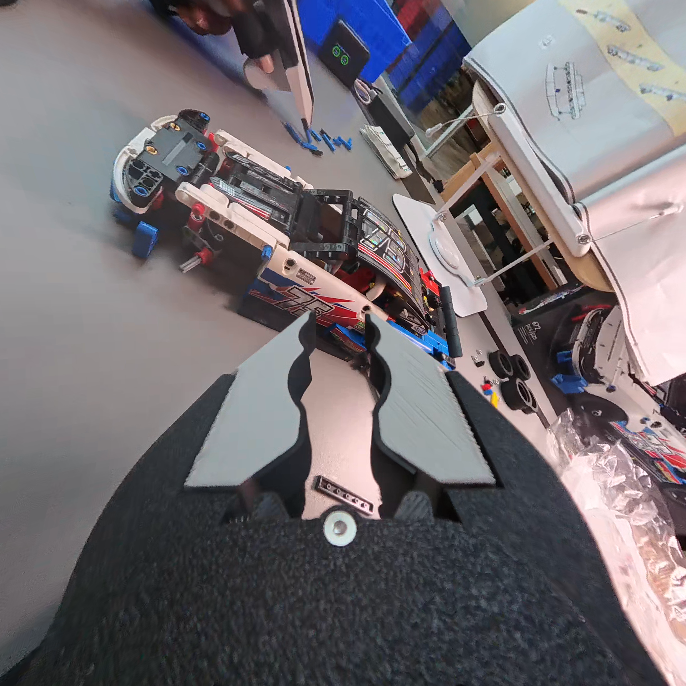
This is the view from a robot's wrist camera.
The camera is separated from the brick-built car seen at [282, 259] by 18 centimetres.
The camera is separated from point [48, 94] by 17 centimetres.
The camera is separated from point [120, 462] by 12 centimetres.
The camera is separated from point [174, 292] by 17 centimetres.
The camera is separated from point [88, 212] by 16 centimetres.
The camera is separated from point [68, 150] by 16 centimetres.
